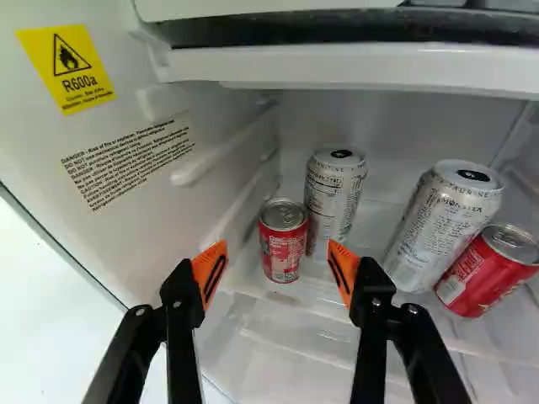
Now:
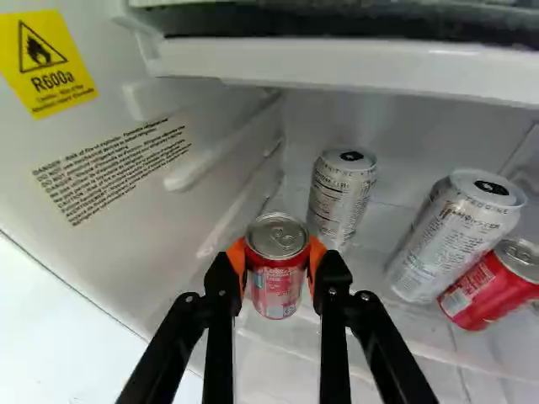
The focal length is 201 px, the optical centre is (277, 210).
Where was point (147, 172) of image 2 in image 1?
[156, 167]
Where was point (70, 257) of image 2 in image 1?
[89, 239]
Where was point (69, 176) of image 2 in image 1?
[91, 166]
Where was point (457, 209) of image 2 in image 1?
[442, 196]
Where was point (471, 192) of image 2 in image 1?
[453, 179]
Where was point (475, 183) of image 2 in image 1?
[457, 171]
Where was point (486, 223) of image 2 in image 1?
[469, 207]
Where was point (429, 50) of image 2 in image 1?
[395, 49]
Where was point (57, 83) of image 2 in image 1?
[83, 86]
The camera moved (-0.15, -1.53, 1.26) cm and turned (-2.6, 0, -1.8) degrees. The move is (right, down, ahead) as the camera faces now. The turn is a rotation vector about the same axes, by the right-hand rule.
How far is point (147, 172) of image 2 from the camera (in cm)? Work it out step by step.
Same point in image 1: (156, 167)
Lens distortion: small
With the camera's turn undone = (156, 167) rotated by (2.6, 0, 1.8) degrees = (156, 154)
Parallax in y = 154 − 172 = -18 px
Pixels from centre = 154 − 210 = -56 px
Depth = (focal length × move down − pixels from centre × move ahead) ÷ parallax = (201 × (-1.53) − (-56) × 1.26) ÷ (-18) = (-307.53 − (-70.56)) ÷ (-18) = -236.97 ÷ (-18) = 13.2 cm
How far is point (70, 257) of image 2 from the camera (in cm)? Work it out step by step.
Same point in image 1: (89, 239)
Lens distortion: too large to triangulate
Estimated depth ≈ 9.8 cm
